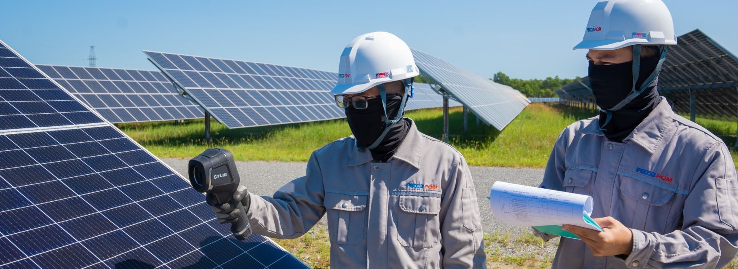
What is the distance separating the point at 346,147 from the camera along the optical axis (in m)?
2.66

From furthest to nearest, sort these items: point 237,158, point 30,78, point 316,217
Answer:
point 237,158, point 30,78, point 316,217

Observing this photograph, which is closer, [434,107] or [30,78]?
[30,78]

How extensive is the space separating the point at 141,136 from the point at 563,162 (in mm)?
16736

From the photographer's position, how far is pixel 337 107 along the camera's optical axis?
21.3 metres

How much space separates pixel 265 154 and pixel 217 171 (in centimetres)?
1147

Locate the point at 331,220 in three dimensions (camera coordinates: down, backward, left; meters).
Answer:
(0.42, -2.53, 0.18)

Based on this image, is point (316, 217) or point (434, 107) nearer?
point (316, 217)

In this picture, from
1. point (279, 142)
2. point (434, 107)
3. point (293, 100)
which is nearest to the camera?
point (279, 142)

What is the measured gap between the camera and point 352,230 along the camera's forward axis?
8.21 ft

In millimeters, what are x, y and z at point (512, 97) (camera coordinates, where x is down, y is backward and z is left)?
(-2292, -32770, -8987)

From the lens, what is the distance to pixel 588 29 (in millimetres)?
2365

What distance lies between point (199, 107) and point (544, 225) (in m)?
20.3

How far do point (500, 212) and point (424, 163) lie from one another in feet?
1.98

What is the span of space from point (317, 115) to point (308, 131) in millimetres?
2523

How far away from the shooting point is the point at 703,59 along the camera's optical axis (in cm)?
1612

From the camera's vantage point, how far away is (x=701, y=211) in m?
1.95

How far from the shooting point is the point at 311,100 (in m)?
20.7

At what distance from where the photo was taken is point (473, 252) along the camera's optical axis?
2.44 meters

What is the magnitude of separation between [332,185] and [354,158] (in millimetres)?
169

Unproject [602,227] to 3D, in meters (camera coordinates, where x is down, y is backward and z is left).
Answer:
(0.34, -1.90, -0.84)

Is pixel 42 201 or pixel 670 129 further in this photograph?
pixel 42 201

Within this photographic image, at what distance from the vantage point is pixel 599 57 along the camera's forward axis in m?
2.33
